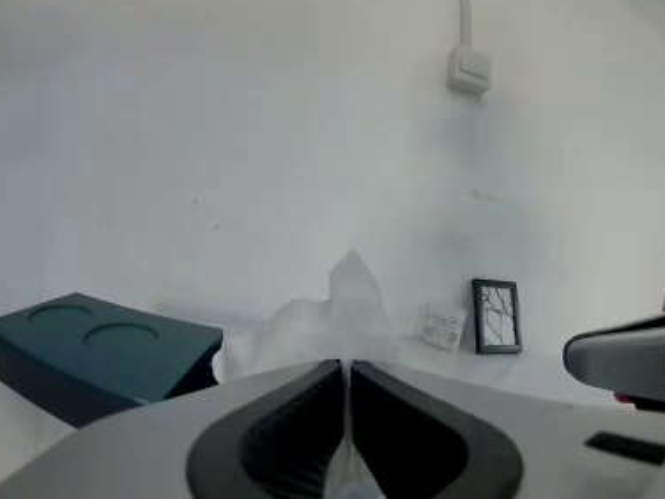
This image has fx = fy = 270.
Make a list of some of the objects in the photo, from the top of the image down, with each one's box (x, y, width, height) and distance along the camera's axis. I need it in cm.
- white electrical box: [447, 44, 45, 52]; 47.7 cm
- black picture frame: [472, 278, 52, 76]; 52.1 cm
- small white card: [423, 304, 44, 48]; 47.7 cm

